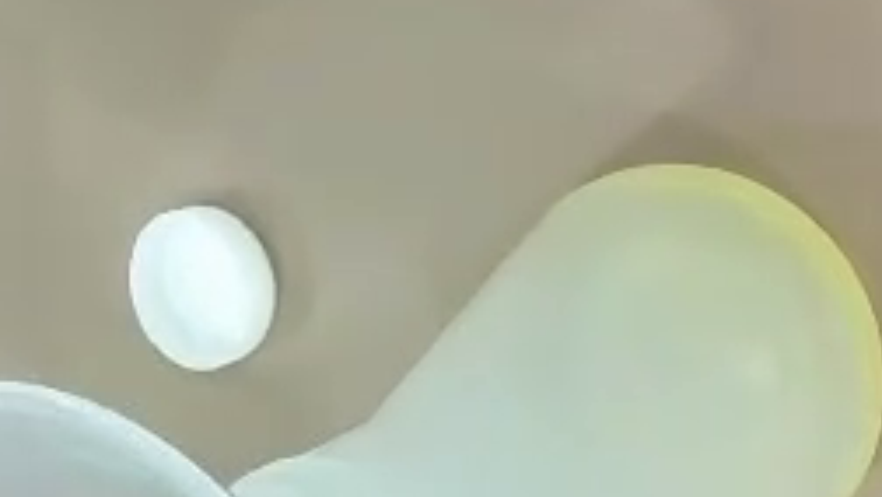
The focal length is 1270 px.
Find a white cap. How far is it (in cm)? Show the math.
Location: (201, 278)
Opposite edges: (203, 208), (203, 369)
Size in pixels = 369 − 208 = 161 px
True size ≈ 5.4 cm
Distance = focal length × true size / size in pixels = 1270 × 5.4 / 161 = 42.6 cm
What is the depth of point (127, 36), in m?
0.41
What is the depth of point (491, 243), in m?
0.35
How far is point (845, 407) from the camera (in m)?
0.28
